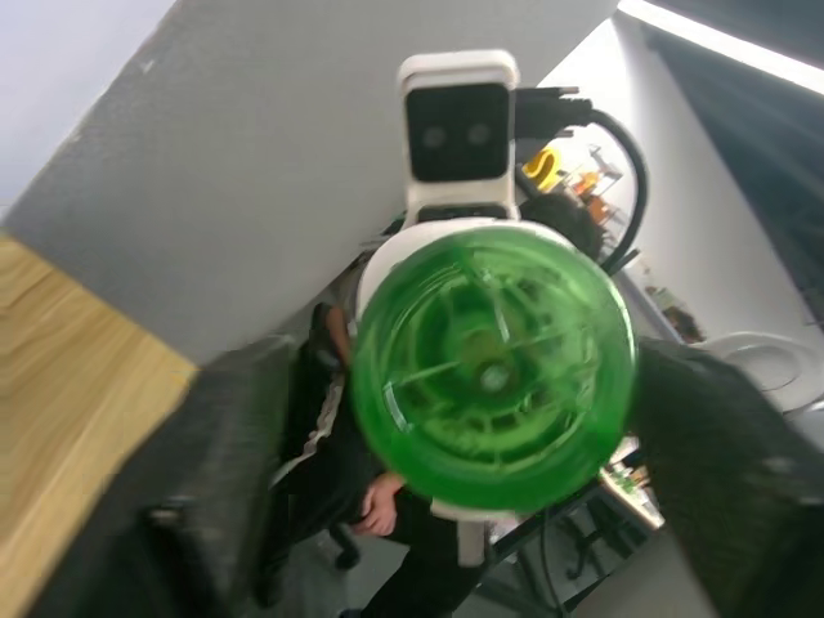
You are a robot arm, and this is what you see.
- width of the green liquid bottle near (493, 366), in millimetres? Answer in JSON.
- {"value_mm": 48}
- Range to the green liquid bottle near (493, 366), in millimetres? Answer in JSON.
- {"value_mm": 92}
